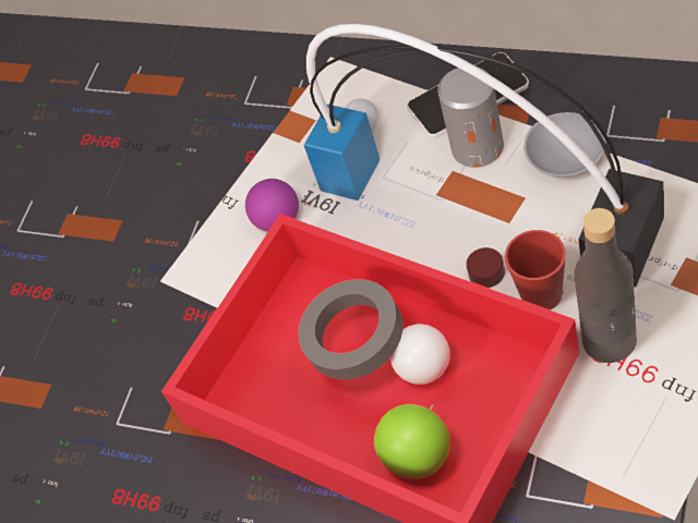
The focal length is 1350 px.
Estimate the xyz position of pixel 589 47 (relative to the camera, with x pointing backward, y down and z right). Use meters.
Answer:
(-2.894, -0.460, 0.516)

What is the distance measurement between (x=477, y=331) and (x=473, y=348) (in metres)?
0.022

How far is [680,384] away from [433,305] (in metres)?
0.293

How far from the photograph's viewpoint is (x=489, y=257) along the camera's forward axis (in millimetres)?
1570

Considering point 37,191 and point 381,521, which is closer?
point 381,521

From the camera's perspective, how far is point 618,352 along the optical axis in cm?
147.1

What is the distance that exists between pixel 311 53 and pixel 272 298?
0.307 m

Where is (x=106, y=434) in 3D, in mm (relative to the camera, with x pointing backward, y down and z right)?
(-1570, 201, -282)

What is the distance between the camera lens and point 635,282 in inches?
60.03

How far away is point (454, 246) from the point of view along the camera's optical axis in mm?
1616

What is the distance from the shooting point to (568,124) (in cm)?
166.6

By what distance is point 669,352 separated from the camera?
4.858ft

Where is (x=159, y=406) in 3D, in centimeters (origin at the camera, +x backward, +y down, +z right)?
(-157.6, 17.0, -22.1)

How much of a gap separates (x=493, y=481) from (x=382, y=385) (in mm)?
209

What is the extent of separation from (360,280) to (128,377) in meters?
0.313

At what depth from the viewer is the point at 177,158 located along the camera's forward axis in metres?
1.785

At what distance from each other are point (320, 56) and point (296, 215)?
285mm

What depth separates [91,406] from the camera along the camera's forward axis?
159.5cm

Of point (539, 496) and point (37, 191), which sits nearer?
point (539, 496)

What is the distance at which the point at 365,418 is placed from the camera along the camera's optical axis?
1.508 metres
